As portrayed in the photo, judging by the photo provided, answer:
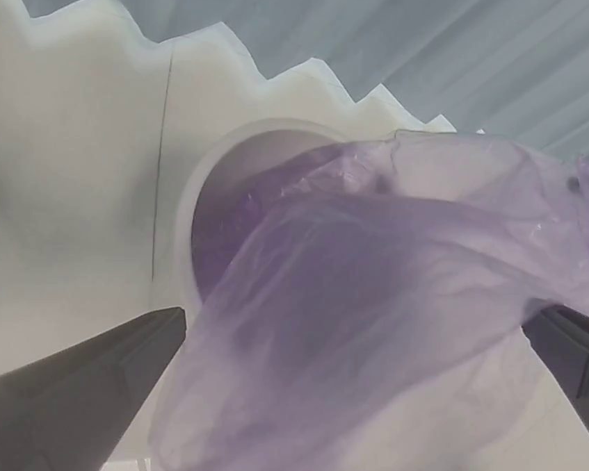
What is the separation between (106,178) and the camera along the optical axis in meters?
0.43

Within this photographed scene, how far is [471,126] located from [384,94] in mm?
276

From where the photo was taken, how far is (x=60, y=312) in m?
0.37

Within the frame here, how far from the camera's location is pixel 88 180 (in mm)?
422

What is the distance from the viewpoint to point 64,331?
1.198 ft

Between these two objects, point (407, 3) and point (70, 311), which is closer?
point (70, 311)

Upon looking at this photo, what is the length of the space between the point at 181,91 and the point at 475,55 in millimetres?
571

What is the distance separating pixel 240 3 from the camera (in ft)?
1.58

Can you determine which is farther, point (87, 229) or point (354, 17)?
point (354, 17)

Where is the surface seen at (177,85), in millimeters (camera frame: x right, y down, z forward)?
(-191, -227, 530)

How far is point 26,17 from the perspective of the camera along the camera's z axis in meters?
0.41

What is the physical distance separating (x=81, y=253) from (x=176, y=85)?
0.29 metres

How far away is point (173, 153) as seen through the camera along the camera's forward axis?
0.49 meters

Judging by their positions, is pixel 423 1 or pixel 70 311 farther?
pixel 423 1

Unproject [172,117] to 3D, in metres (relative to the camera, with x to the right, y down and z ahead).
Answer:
(-0.185, -0.168, 0.510)

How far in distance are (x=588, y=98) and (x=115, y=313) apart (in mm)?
1157

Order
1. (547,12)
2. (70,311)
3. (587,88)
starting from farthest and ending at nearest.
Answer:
(587,88) → (547,12) → (70,311)

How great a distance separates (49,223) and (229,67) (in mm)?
388

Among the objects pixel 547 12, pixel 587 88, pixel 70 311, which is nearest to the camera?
pixel 70 311

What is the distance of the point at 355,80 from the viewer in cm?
63.6

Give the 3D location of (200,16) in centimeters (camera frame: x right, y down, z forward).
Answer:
(-16.1, -33.6, 49.7)

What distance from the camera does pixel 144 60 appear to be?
1.661 feet

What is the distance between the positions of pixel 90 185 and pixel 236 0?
34.9cm
